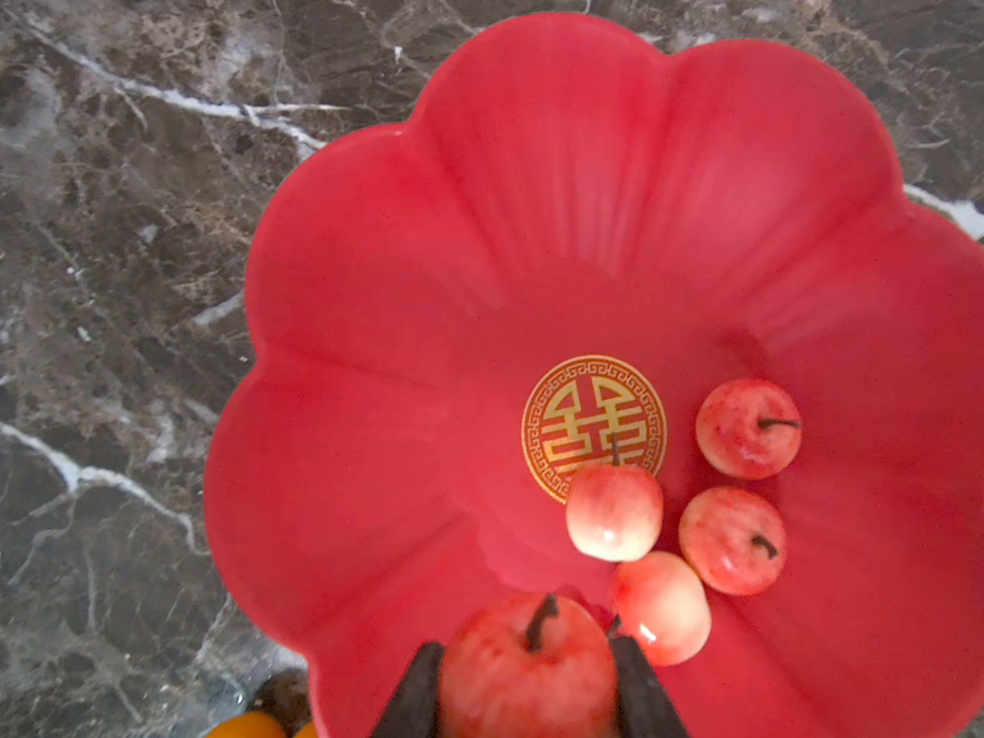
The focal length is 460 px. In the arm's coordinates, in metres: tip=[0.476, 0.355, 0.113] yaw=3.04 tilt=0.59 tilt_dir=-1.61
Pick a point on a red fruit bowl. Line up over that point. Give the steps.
Red fruit bowl: pixel (371, 283)
Spot straight below the gripper: (530, 667)
Gap right in the image ≈ -0.061 m
Gap up in the image ≈ 0.100 m
Image right, in the arm's axes = (cos(yaw), sin(yaw)) = (cos(3.04), sin(3.04)) = (-0.995, 0.101)
Image up, in the arm's axes = (-sin(yaw), cos(yaw)) = (-0.101, -0.995)
Move = gap right · image right + gap up · image up = -0.061 · (-0.995, 0.101) + 0.100 · (-0.101, -0.995) = (0.051, -0.106) m
Target = tip + move = (0.476, 0.355) + (0.051, -0.106) = (0.527, 0.249) m
Length of the move = √(0.051² + (-0.106)²) = 0.118 m
Already lined up (within 0.02 m)? 0.118 ≥ 0.02, so no
